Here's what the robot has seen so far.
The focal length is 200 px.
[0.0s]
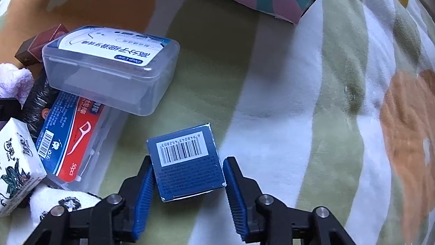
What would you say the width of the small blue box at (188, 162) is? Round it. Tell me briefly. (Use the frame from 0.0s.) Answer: Looks like 4 cm.
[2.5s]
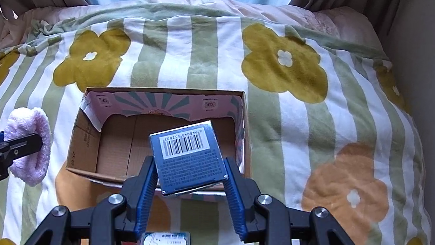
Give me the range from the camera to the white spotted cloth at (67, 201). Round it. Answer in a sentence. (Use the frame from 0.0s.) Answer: The camera is 9 cm from the white spotted cloth at (67, 201).
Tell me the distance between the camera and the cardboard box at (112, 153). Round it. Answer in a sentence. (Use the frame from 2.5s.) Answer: It's 40 cm away.
